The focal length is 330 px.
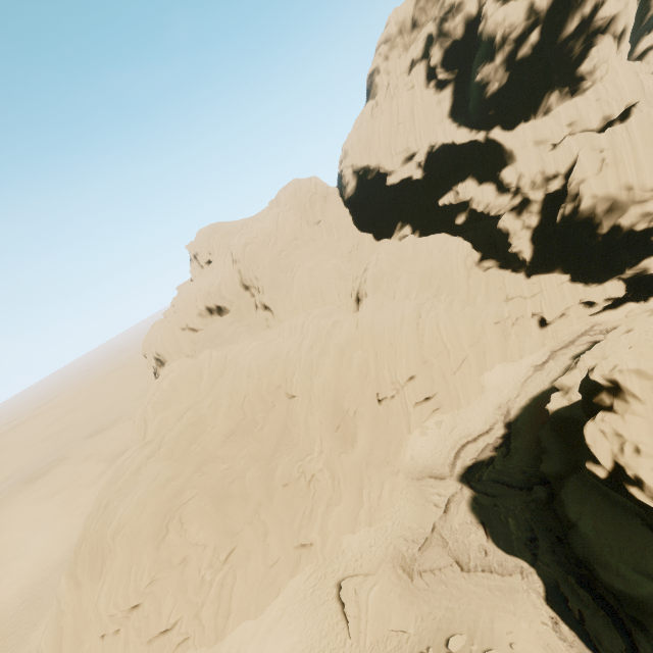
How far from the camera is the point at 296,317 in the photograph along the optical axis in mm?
36438

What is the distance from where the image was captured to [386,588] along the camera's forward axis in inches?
813

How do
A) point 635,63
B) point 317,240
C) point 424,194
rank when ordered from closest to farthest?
point 635,63 < point 424,194 < point 317,240

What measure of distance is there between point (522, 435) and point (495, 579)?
11271 mm

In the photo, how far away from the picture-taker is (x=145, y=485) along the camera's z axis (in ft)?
79.1

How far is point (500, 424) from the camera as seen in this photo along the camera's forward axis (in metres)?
28.6

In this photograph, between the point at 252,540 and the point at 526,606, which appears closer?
the point at 526,606

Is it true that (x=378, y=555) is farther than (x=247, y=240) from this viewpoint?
No

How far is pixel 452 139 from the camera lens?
37812mm

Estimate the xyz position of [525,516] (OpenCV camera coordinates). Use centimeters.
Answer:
(1291, 1231, 2112)

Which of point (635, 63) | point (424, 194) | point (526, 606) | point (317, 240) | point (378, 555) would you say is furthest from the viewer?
point (317, 240)

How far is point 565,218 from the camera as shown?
31156mm

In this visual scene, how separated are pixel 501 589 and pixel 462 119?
4329 centimetres

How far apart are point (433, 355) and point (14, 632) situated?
45660mm

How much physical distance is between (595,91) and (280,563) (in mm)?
48458

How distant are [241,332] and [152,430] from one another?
50.7 feet

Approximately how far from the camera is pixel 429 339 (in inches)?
1230

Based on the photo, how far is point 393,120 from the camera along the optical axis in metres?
44.8

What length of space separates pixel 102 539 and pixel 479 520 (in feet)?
85.5

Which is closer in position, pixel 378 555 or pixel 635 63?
pixel 378 555

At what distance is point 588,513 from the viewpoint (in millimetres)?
17969

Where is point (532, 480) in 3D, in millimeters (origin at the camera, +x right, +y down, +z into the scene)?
(14414, 10766, 22891)

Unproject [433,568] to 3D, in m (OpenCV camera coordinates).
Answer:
(6.86, 15.60, 21.02)
